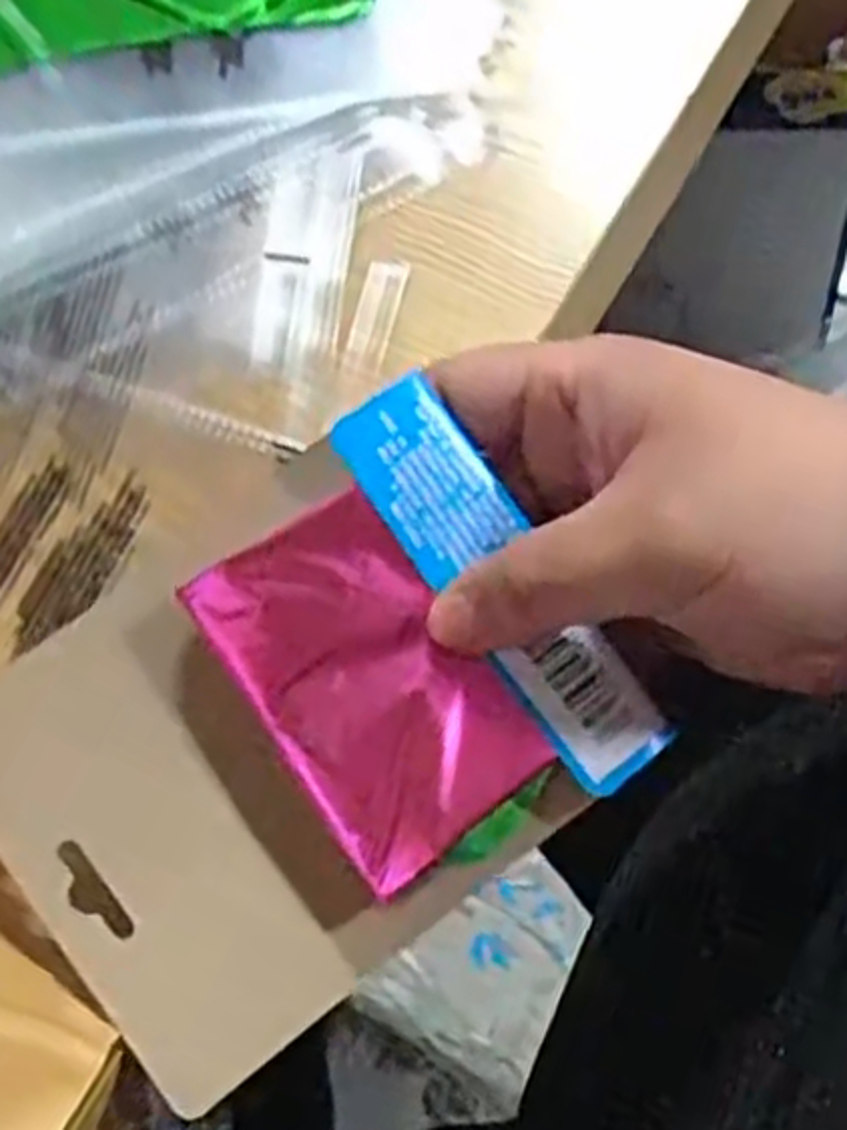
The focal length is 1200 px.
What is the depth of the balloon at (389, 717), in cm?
29.3
